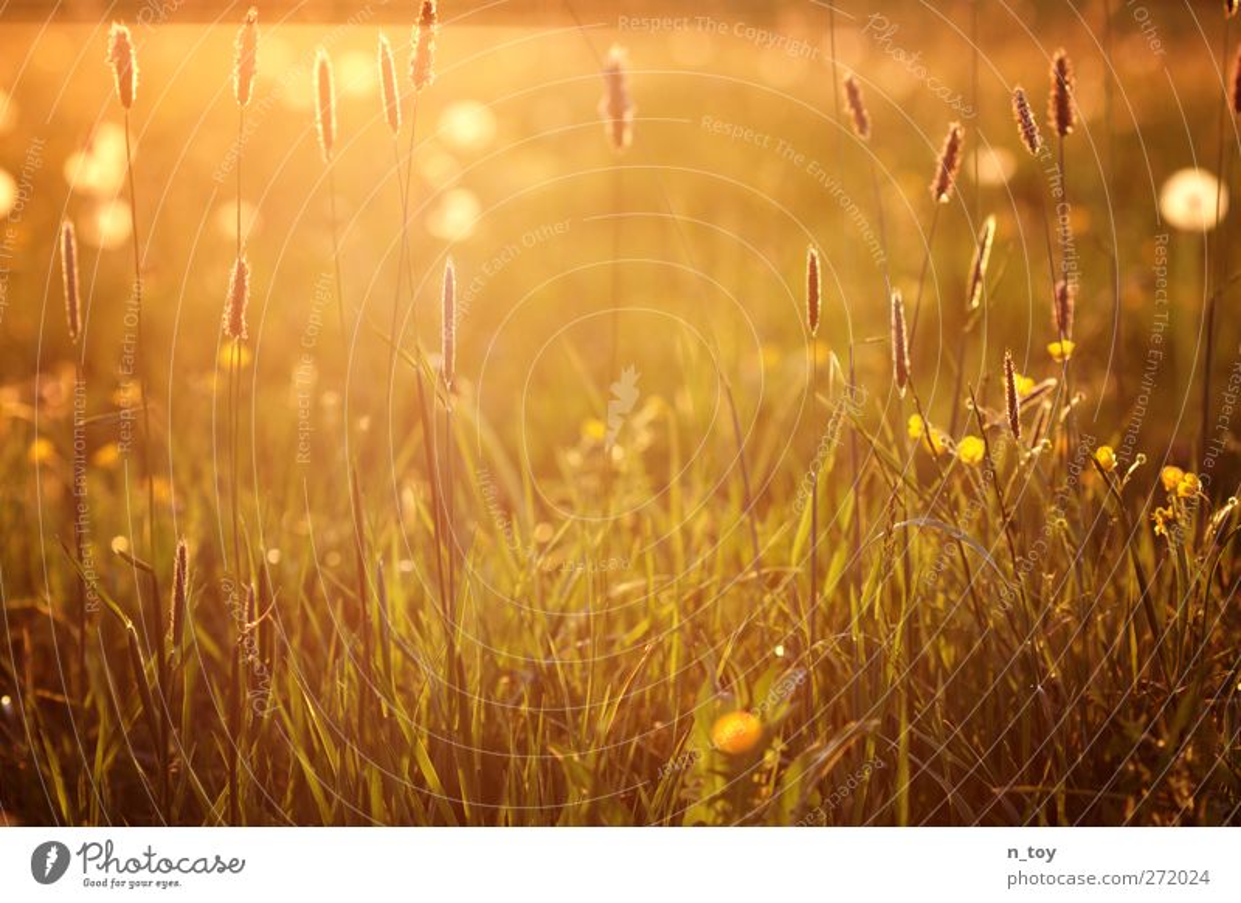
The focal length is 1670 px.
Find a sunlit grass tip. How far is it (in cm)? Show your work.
Location: (70, 281)
Edges: (67, 222), (75, 343)
Span in the image = sqrt((75 - 67)**2 + (343 - 222)**2) = 121 px
True span ~ 5.5 cm
Distance = focal length * true span / span in the image = 1670 * 5.5 / 121 = 75.9 cm
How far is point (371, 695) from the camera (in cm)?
80.0
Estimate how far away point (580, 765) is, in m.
0.791
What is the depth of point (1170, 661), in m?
0.809
